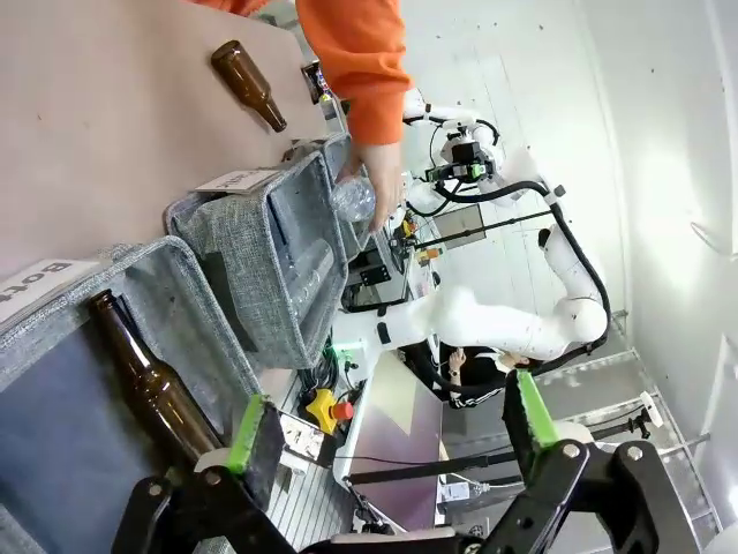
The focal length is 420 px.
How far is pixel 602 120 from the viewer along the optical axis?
2586 mm

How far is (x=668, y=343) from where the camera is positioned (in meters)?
2.54

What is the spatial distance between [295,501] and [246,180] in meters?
0.61

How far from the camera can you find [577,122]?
264.8 cm

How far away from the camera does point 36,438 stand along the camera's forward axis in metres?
0.21

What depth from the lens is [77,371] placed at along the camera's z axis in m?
0.27

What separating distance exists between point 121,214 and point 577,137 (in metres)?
3.11

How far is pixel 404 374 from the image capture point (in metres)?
1.35

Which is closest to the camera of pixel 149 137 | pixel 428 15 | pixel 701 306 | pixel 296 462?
pixel 149 137

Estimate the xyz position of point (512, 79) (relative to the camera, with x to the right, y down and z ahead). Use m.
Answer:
(1.024, -1.457, 2.623)

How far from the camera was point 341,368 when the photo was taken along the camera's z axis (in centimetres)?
105.9

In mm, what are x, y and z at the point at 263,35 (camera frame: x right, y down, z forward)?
(-227, -533, 770)

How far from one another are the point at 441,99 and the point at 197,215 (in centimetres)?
280.6

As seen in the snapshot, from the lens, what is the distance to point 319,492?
2.767 feet

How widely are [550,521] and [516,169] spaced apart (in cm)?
94.2

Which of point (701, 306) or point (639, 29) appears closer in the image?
point (639, 29)

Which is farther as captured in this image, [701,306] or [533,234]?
[533,234]

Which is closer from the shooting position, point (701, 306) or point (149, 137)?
point (149, 137)

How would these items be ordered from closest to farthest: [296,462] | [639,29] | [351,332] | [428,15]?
[296,462]
[351,332]
[639,29]
[428,15]

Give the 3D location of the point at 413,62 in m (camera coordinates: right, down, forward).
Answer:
(0.319, -1.591, 2.725)

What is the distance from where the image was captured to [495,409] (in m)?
3.23

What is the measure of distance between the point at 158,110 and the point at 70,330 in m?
0.29

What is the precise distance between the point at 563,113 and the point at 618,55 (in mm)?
648
